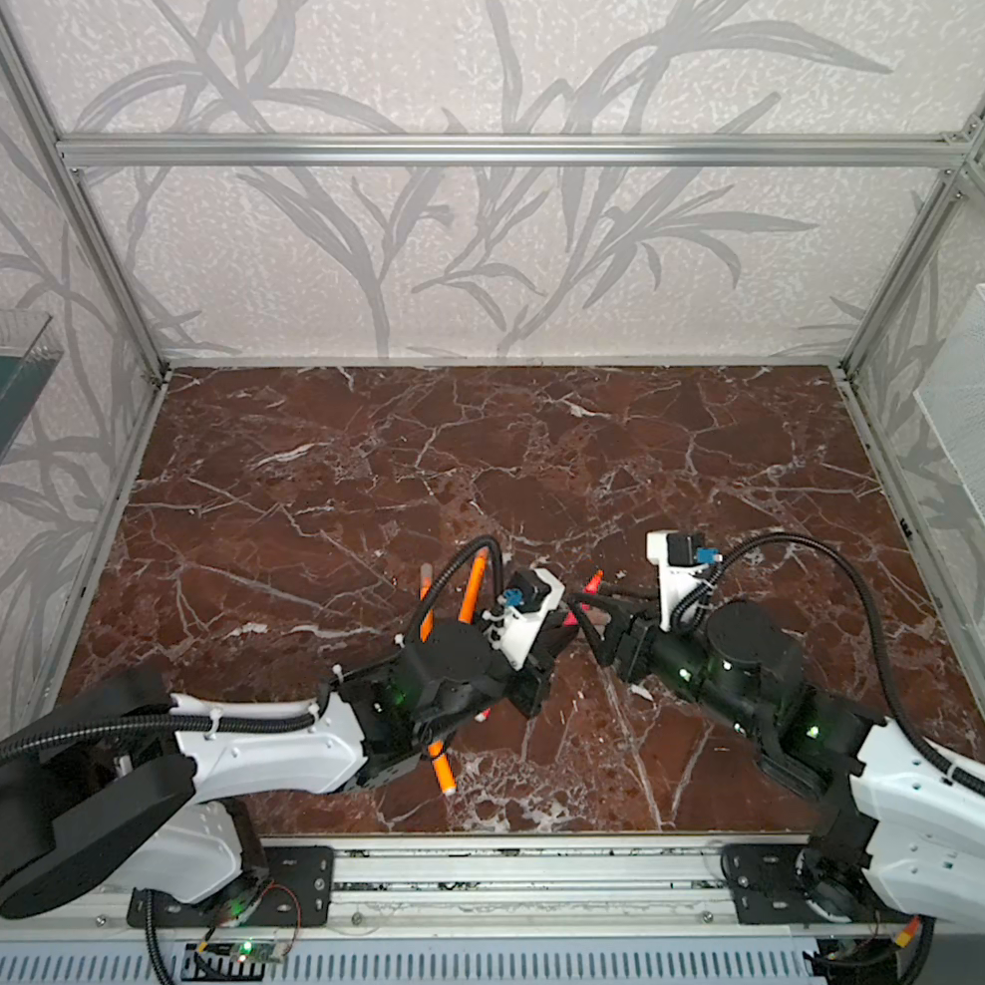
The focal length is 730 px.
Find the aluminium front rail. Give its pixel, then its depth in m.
(388, 893), 0.761 m
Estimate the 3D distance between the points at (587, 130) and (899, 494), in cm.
72.2
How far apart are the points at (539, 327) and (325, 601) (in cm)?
56.5
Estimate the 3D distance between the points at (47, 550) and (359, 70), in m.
0.748
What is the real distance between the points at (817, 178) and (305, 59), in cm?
70.8
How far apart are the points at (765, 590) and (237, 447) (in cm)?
78.9
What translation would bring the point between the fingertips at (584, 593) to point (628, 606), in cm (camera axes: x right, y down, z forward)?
2.9, -0.7, -8.3
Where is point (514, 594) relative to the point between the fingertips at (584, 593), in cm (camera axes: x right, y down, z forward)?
-8.0, -2.4, -11.0
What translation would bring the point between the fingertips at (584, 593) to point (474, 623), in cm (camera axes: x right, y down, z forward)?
-11.7, 0.1, -11.5
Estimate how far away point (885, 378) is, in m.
1.213
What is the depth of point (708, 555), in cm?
67.8
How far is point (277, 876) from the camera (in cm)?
75.1
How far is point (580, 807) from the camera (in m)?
0.804
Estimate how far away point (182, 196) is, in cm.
103.9
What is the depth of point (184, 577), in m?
0.987
